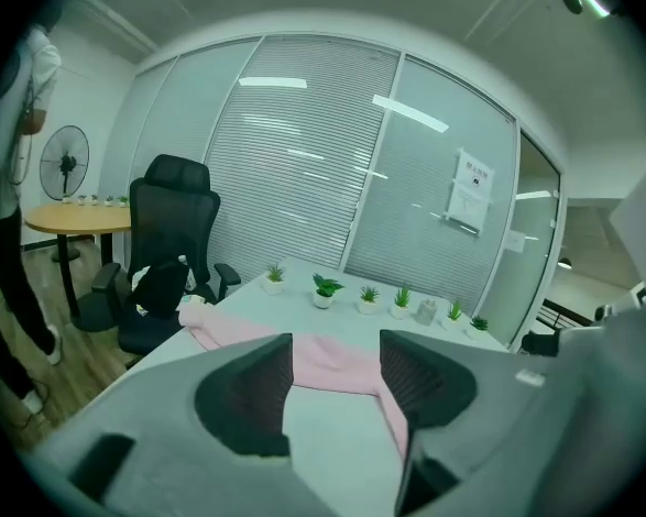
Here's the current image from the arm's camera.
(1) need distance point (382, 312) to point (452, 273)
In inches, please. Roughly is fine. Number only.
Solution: 30
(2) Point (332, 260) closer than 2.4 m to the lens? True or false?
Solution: True.
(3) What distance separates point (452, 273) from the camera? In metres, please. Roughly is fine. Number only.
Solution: 0.93
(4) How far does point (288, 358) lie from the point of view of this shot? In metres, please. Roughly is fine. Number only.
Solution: 0.09
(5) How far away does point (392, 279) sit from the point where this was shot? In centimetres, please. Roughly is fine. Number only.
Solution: 97
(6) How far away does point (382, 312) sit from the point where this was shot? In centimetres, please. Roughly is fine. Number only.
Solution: 55
